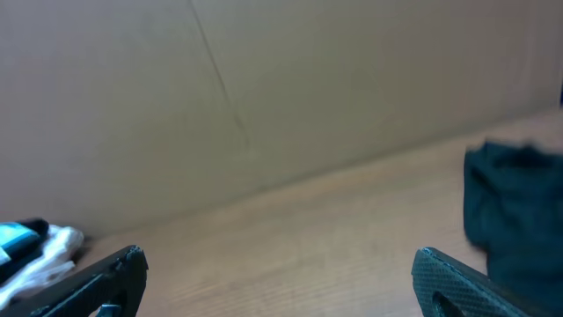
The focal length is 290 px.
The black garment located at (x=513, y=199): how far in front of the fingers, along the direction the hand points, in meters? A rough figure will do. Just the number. 0.24
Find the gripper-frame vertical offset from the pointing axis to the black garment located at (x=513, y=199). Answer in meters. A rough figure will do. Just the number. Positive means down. 0.13
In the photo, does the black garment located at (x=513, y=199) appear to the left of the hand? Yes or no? no
